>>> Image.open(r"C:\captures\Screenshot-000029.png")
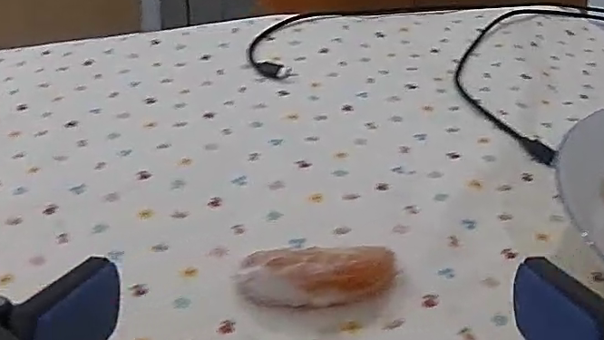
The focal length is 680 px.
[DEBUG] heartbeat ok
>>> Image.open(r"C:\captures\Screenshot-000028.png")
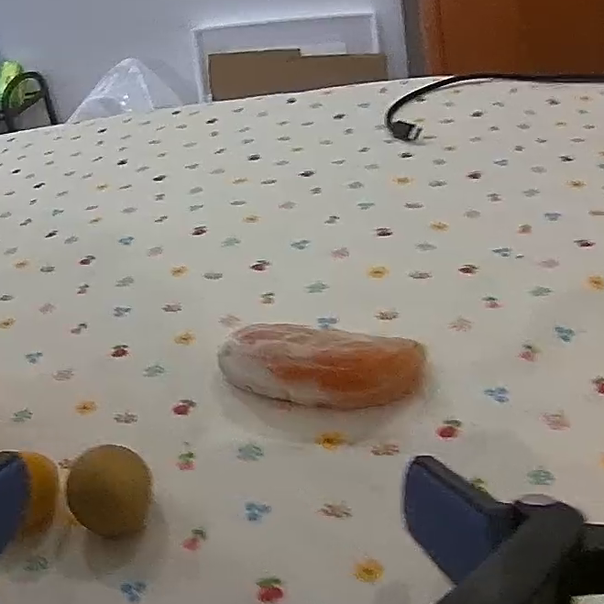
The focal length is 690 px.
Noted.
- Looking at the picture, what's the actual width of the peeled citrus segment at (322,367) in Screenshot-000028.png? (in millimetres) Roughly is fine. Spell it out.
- twenty-six millimetres
